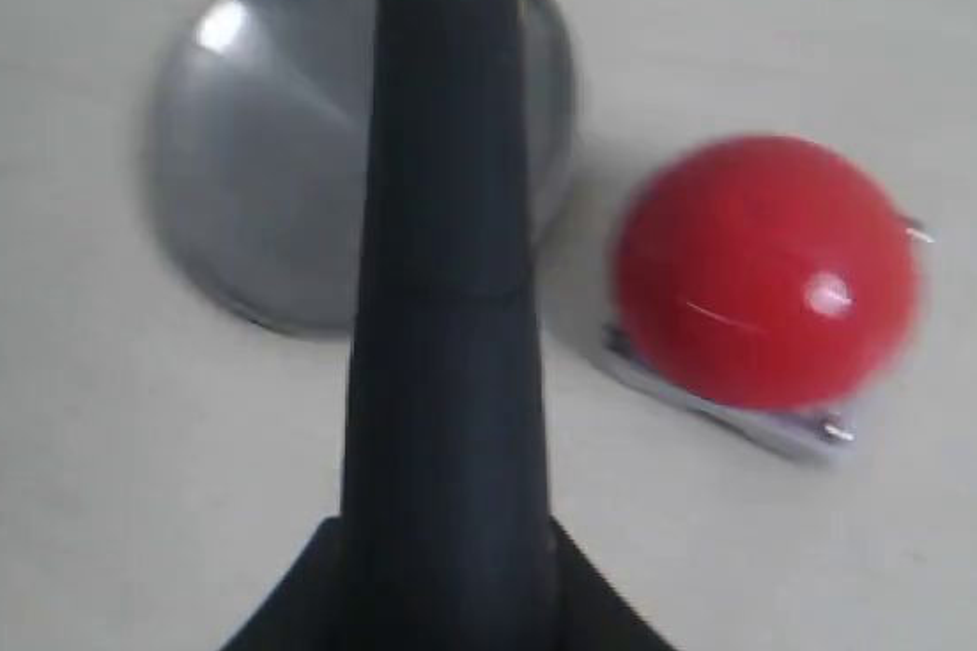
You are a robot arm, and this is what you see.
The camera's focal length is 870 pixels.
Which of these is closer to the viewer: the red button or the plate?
the red button
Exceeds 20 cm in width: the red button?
nope
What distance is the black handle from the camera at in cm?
about 9.1 cm
